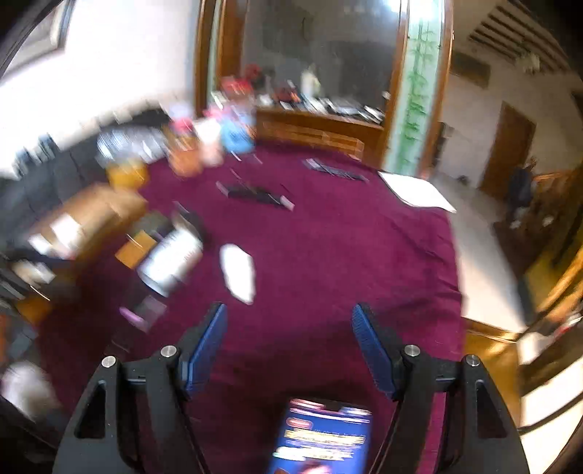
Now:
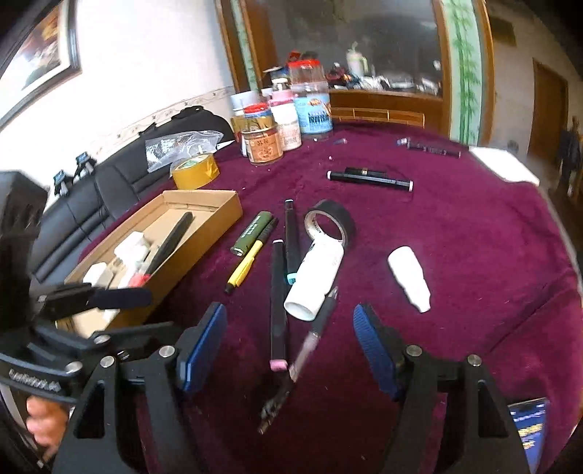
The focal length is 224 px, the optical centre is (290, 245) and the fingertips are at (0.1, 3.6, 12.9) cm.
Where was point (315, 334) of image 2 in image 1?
[161, 302]
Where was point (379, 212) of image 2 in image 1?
[250, 224]
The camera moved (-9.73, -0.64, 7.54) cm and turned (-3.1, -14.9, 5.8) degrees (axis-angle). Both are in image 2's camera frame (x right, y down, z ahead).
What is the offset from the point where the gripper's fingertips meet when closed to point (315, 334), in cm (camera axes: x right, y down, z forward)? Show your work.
Same point in image 1: (161, 302)
Lens distortion: too large to triangulate
Estimated depth ≈ 17.2 cm
Right of the camera ≈ 2.0 cm
Down from the camera ≈ 7.3 cm
From the fingertips = (right, down, depth) - fingertips = (2.0, 7.3, 17.2) - (0.1, 3.6, 12.9) = (1.9, 3.7, 4.3) cm
Would the fingertips close on that exact spot? no
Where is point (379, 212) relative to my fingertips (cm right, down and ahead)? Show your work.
Same point in image 1: (250, 224)
Lens distortion: too large to triangulate
Estimated depth ≈ 28.9 cm
Right of the camera ≈ 12.2 cm
Down from the camera ≈ -4.5 cm
From the fingertips = (right, down, depth) - fingertips = (12.2, -4.5, 28.9) - (0.1, 3.6, 12.9) = (12.1, -8.1, 16.0) cm
Would the fingertips close on that exact spot? no
